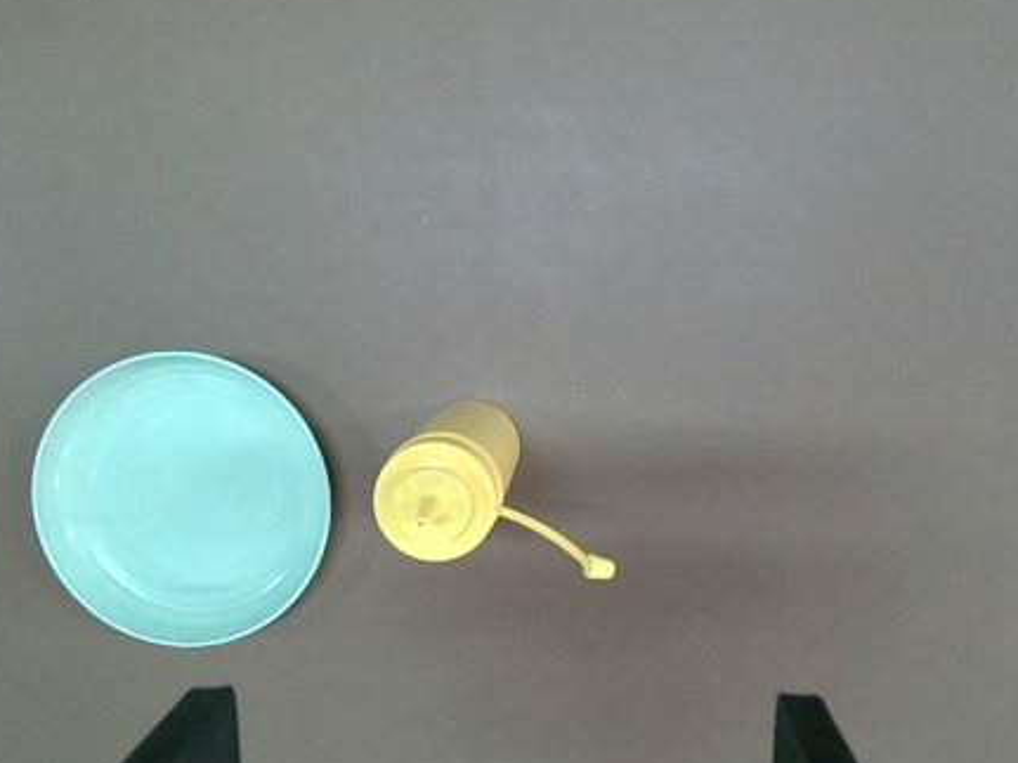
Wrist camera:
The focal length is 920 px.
**Question:** Is the plate at <183, 497> less than 20 inches wide? True or false?
**Answer:** True.

**Question:** Which side of the plate at <183, 497> is the yellow squeeze bottle on in the image, left or right?
**Answer:** right

